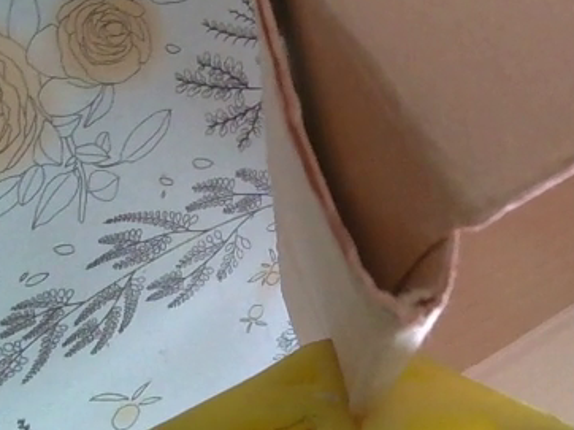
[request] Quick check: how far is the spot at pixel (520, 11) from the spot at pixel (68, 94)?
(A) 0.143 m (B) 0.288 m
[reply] (A)
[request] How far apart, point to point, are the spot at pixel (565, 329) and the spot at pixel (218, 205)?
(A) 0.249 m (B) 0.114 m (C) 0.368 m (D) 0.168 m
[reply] (B)
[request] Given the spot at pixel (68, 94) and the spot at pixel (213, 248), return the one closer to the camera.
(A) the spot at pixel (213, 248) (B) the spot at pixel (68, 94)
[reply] (B)
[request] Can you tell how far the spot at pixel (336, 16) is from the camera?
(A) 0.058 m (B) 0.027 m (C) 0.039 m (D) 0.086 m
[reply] (A)
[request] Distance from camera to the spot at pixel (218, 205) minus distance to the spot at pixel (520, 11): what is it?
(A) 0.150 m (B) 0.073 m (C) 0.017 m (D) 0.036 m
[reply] (A)
